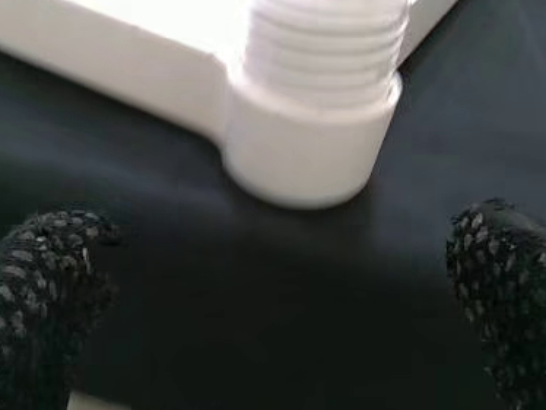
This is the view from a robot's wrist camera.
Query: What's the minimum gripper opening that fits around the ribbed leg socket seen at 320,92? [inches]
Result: 2.1 in or so.
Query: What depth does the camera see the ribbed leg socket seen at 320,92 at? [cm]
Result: Estimated at 17.4 cm.
